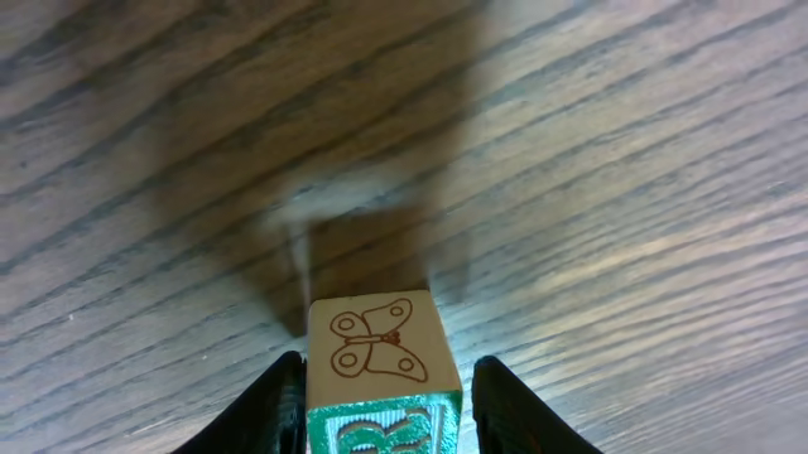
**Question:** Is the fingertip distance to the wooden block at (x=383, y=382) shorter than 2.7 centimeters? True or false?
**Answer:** True

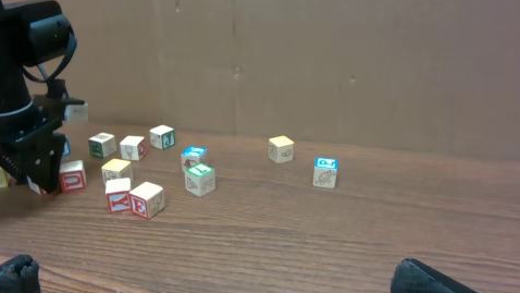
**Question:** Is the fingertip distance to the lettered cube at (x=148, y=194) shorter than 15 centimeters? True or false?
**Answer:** False

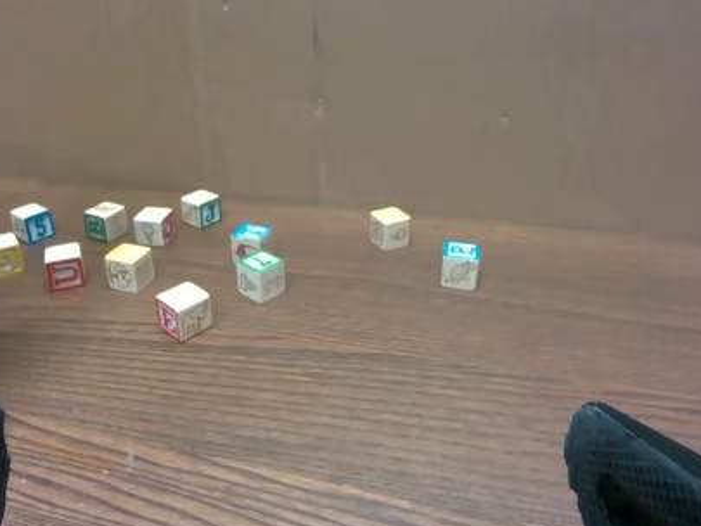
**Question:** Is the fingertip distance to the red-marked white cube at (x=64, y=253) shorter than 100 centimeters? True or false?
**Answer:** True

